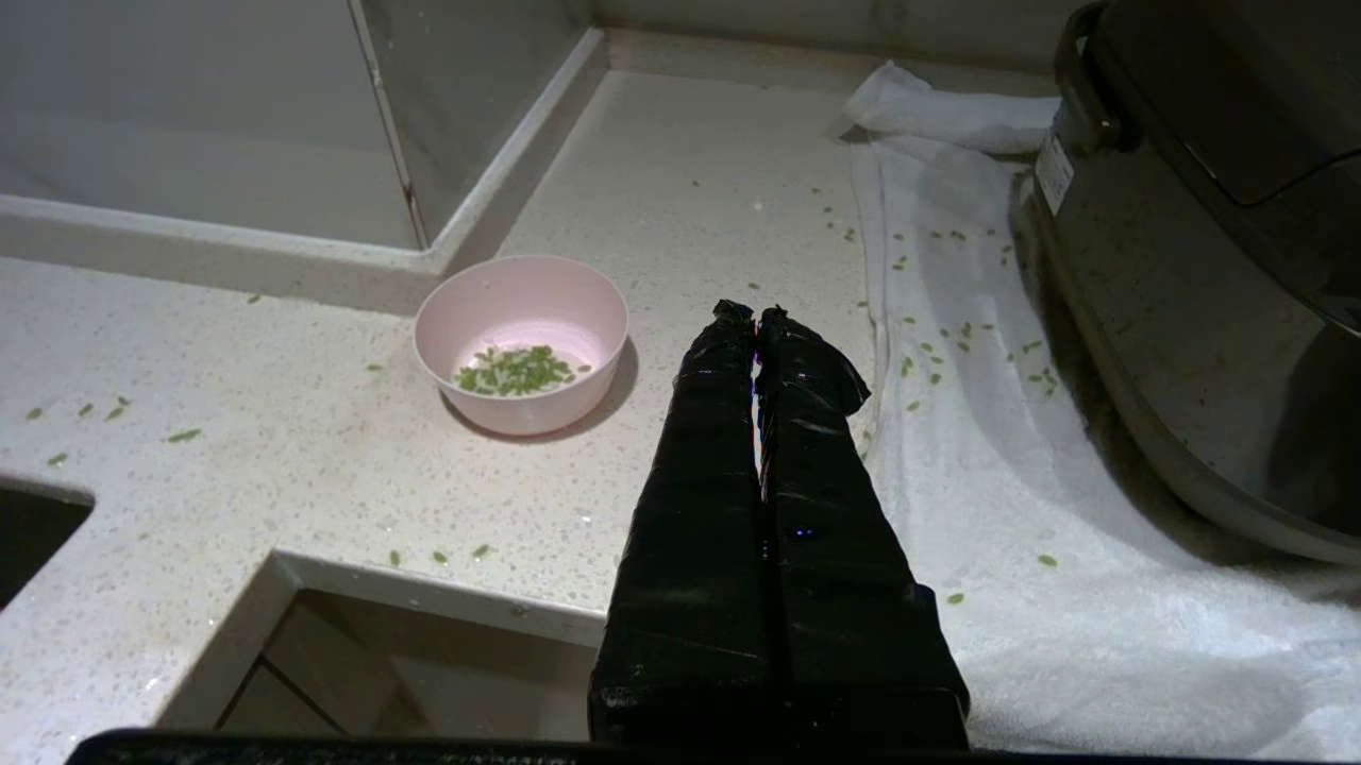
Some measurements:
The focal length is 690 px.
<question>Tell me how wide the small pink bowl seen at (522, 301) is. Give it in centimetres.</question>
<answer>11.8 centimetres</answer>
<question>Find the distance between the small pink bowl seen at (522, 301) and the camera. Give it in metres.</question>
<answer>0.440 metres</answer>
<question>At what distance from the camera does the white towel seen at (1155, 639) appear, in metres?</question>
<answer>0.319 metres</answer>
